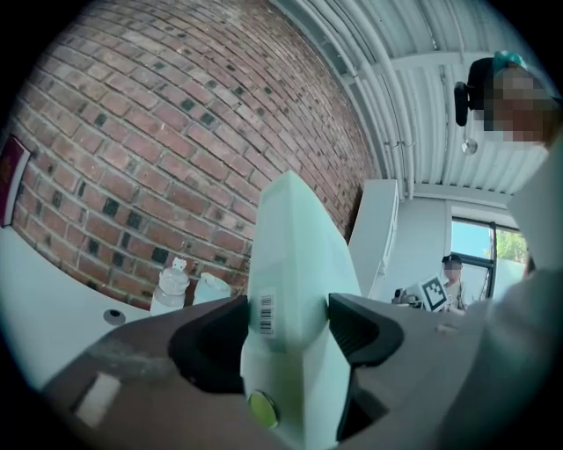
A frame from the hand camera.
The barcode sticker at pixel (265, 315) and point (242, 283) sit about 43.5 cm from each other.
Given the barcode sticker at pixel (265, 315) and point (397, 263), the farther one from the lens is point (397, 263).
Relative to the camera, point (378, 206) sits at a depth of 84.4 cm.
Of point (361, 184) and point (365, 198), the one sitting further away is point (361, 184).
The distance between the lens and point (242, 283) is 46.0 cm.
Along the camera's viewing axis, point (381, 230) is 77.1 cm out.
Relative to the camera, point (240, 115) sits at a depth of 35.4 cm.
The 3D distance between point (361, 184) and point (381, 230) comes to 52.9 cm.
